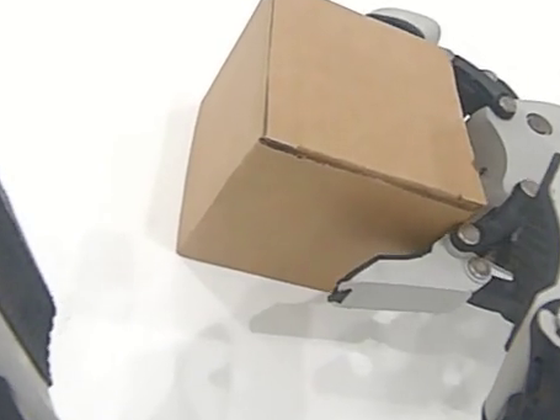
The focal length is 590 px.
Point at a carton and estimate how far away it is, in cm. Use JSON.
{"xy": [325, 137], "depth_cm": 18.4}
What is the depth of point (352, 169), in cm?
18.2
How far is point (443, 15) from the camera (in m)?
0.427
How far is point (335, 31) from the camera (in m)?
0.215
